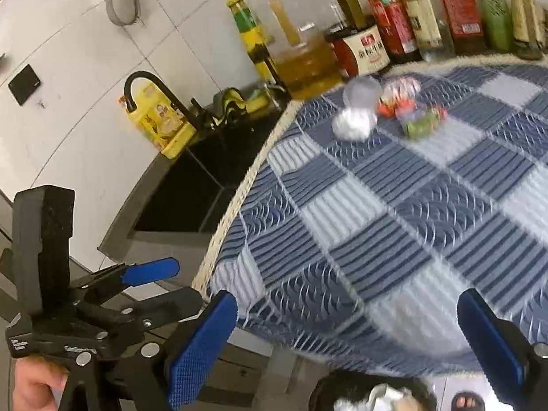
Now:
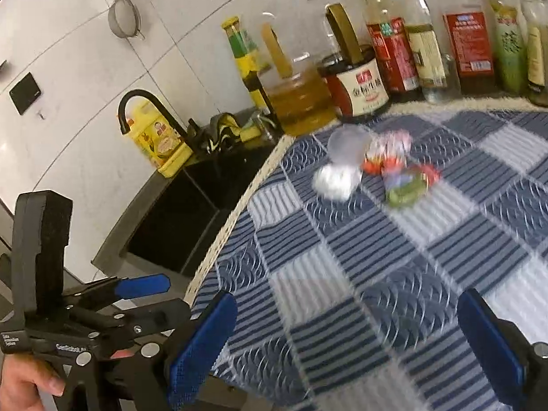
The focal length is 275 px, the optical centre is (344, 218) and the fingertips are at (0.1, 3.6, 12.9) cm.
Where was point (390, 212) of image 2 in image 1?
[407, 143]
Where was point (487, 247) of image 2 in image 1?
[498, 161]
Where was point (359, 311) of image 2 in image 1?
[395, 222]
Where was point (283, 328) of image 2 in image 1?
[321, 251]
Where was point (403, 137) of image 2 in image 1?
[412, 81]
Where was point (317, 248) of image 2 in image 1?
[344, 180]
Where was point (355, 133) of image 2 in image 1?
[367, 84]
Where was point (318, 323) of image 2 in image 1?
[356, 239]
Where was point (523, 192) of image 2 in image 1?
[521, 121]
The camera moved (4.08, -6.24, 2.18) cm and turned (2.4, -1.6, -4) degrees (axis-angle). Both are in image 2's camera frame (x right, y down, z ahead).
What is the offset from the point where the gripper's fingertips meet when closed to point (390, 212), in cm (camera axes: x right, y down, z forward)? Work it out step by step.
Match in image 1: (407, 143)
Lens distortion: too large to triangulate
Estimated depth ≈ 29.0 cm
Right of the camera = (x - centre x) * depth / focal length = (390 - 344) * 29.0 / 275 = 4.9 cm
Down from the camera = (y - centre y) * depth / focal length = (212 - 218) * 29.0 / 275 = -0.6 cm
From the fingertips = (right, down, depth) - fingertips = (4.9, -0.6, 29.0) - (0.1, 3.6, 12.9) = (4.8, -4.2, 16.1) cm
Between the fingers? no
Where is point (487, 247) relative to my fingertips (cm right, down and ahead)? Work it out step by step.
Match in image 1: (498, 161)
Lens distortion: too large to triangulate
Estimated depth ≈ 21.8 cm
Right of the camera ≈ 12.6 cm
Down from the camera ≈ 2.6 cm
From the fingertips = (right, down, depth) - fingertips = (12.6, 2.6, 21.8) - (0.1, 3.6, 12.9) = (12.5, -1.0, 8.9) cm
Between the fingers? no
